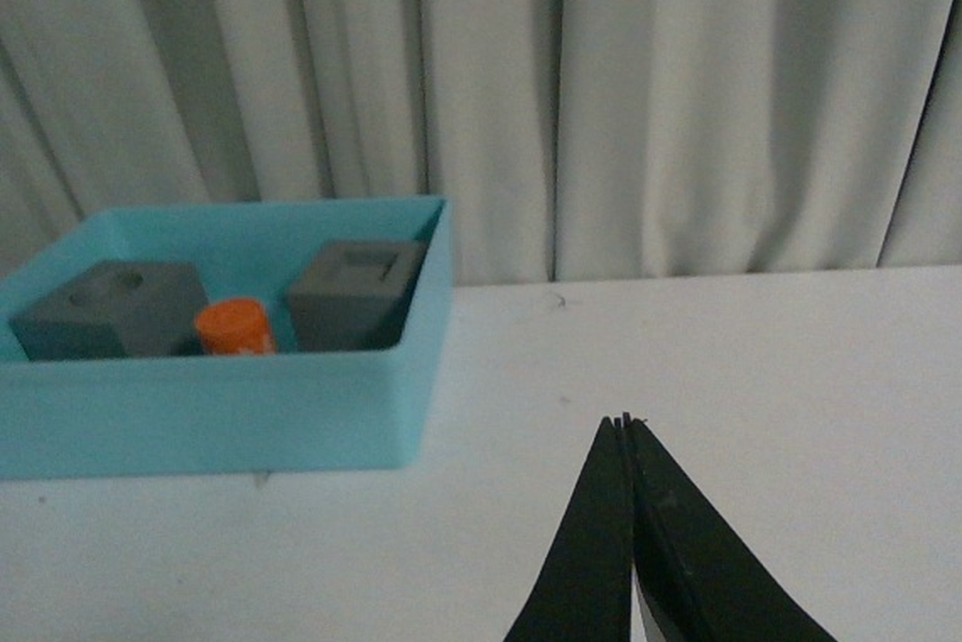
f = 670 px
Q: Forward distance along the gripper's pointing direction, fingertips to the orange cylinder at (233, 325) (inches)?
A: About 12.1in along the axis.
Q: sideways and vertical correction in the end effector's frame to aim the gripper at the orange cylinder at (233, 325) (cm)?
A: Move 22.1cm left and 18.7cm down.
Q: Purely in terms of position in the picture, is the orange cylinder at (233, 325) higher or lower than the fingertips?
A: The orange cylinder at (233, 325) is higher in the picture.
